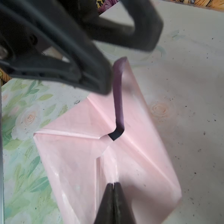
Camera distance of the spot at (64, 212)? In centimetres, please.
9.9 centimetres
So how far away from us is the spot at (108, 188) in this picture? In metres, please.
0.084 metres
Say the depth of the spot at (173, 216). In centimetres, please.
17.1 centimetres
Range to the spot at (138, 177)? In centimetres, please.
9.4 centimetres
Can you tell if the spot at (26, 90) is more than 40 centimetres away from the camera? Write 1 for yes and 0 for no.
1
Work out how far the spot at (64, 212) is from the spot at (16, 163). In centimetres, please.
29.7 centimetres
